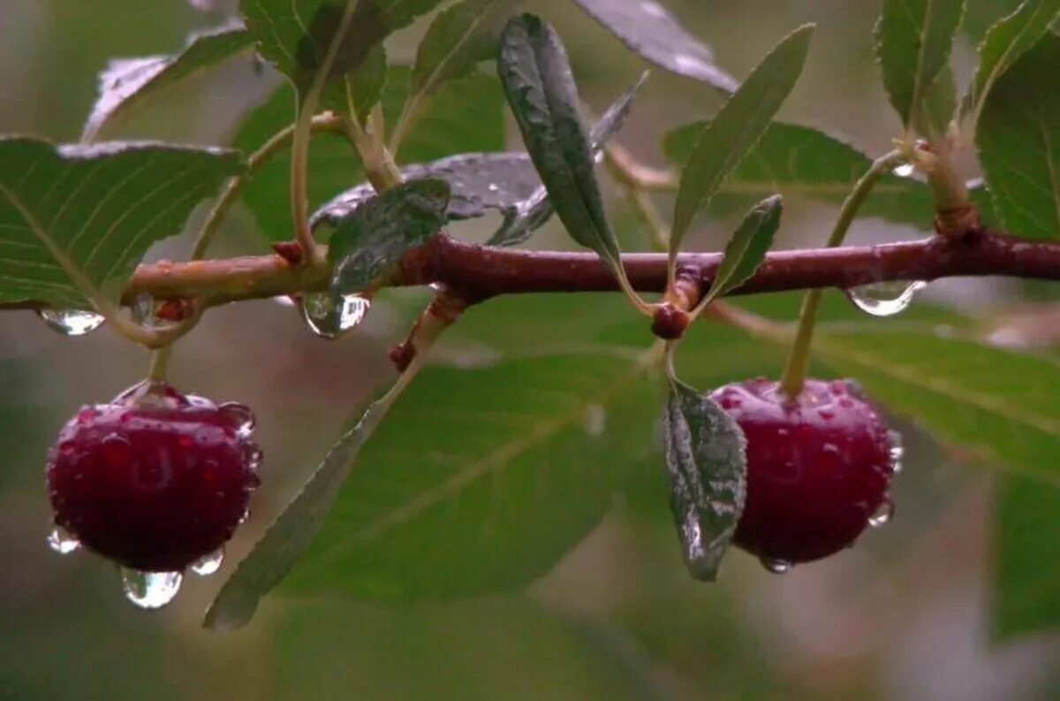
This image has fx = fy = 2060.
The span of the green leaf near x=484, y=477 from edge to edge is 1in.
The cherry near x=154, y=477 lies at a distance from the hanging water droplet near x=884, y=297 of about 3in.
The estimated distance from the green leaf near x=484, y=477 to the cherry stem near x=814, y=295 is 2in.
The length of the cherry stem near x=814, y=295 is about 1in.
